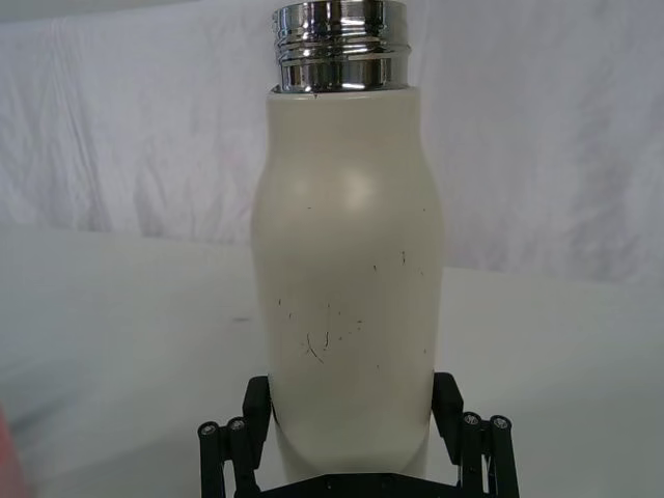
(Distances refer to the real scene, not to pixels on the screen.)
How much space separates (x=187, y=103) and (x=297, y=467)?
20.96 inches

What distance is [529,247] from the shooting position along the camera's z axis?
1.610ft

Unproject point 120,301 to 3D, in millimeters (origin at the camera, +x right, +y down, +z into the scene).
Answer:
(-231, 49, 436)

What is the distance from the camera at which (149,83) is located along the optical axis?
56.9 centimetres

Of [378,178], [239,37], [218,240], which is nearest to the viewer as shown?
[378,178]

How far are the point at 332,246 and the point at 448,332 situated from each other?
10.71 inches

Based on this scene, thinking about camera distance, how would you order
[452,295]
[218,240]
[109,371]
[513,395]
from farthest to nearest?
[218,240], [452,295], [109,371], [513,395]

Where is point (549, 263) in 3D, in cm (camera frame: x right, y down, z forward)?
(25.7, 0.9, 49.1)

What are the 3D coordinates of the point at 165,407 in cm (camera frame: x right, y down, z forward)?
(-12.1, 10.8, 28.8)

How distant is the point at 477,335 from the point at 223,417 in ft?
0.726

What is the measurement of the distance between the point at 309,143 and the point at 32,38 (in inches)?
28.04

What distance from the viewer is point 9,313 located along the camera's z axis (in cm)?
42.4

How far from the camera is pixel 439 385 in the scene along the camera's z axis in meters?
0.161

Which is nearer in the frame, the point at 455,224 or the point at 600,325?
the point at 600,325

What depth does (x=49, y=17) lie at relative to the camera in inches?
22.90

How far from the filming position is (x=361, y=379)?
142 mm

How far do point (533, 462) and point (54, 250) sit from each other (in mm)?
647

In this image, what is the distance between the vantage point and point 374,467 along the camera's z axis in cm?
15.4

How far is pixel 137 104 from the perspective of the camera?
58.7 cm

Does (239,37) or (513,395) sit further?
(239,37)

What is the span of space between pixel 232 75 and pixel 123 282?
11.56 inches

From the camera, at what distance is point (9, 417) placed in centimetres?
28.5
